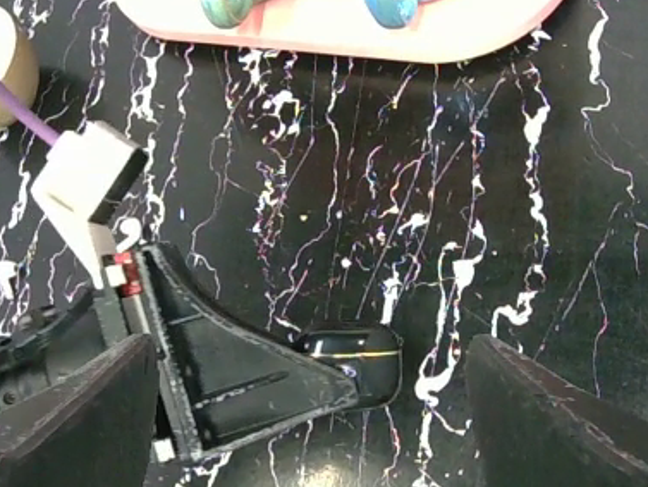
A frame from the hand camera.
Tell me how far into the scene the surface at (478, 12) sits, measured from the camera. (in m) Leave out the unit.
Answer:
0.457
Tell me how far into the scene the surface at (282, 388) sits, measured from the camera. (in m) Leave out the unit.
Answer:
0.313
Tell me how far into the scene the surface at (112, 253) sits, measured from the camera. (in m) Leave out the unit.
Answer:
0.305
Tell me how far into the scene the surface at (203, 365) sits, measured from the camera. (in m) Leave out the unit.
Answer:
0.308
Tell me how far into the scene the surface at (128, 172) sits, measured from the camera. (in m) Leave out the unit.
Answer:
0.311
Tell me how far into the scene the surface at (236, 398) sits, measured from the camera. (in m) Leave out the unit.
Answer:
0.310
